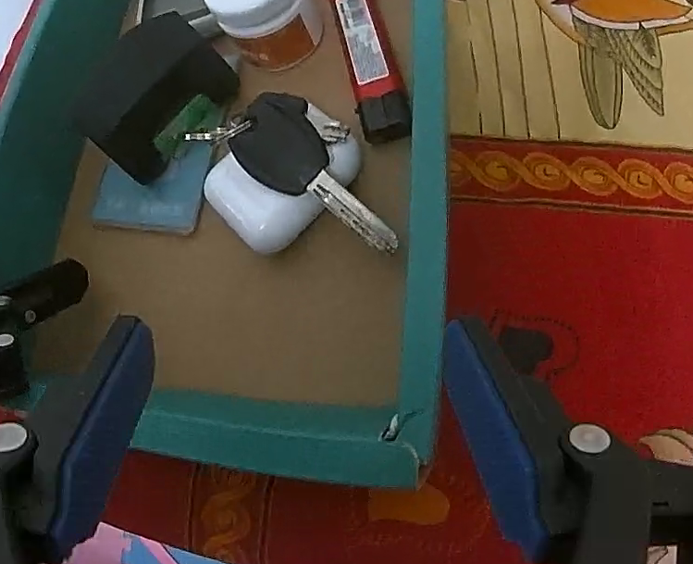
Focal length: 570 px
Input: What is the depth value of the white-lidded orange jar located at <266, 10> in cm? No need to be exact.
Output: About 20 centimeters
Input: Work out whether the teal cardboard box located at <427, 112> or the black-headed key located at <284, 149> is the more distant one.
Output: The black-headed key
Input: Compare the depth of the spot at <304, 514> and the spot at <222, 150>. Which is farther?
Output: The spot at <222, 150>
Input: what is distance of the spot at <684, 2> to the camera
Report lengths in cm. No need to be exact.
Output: About 20 centimeters
